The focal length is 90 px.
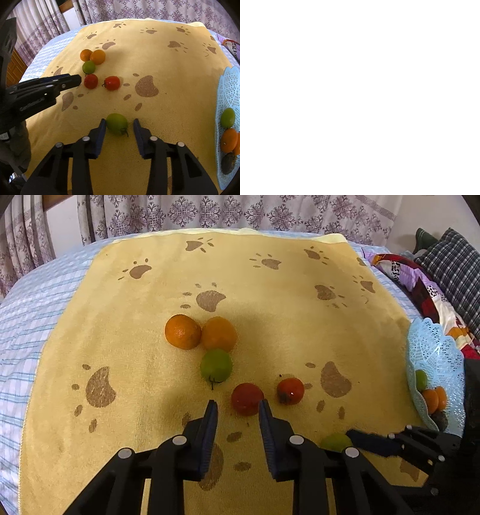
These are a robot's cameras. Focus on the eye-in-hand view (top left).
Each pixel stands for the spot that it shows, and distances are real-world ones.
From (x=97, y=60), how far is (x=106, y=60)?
0.023 metres

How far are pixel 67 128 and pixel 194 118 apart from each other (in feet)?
0.669

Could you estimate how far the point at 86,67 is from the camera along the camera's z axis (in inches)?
6.98

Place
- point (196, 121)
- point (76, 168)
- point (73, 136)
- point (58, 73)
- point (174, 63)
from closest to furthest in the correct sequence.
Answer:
point (76, 168) → point (196, 121) → point (73, 136) → point (174, 63) → point (58, 73)

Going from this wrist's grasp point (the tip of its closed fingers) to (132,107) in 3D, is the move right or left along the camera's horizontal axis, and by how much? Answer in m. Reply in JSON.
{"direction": "right", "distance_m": 0.019}

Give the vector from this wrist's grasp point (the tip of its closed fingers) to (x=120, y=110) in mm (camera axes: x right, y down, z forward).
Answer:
(1, -18, 7)

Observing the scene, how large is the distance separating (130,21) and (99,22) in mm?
192

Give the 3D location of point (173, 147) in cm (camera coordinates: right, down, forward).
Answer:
(4.9, 4.4, 6.3)

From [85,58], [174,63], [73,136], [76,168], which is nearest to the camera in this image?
[76,168]

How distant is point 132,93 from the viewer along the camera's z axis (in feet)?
0.477

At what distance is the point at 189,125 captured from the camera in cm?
9.6

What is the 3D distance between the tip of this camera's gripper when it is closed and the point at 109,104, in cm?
3.5

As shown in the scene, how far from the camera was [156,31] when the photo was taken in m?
0.237

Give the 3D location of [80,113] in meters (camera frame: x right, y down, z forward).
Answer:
(-0.068, 0.026, 0.149)

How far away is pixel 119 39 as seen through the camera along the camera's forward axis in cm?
24.4

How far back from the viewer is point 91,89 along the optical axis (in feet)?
0.558

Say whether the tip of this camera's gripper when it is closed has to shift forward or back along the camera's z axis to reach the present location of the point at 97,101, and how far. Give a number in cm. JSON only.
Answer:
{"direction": "forward", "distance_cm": 2.5}

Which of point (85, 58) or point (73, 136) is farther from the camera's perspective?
point (85, 58)

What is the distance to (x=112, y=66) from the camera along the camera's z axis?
0.616 ft

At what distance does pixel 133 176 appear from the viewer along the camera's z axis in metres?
0.083

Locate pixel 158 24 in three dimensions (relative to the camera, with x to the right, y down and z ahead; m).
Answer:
(0.162, -0.302, 0.260)

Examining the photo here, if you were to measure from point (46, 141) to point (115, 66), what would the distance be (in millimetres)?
214

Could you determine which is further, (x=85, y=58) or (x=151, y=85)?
(x=85, y=58)

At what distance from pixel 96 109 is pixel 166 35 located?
29.2 centimetres

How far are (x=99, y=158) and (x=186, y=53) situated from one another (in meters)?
0.272

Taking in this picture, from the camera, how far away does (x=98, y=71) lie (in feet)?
0.623

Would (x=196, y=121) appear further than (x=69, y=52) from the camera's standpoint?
No
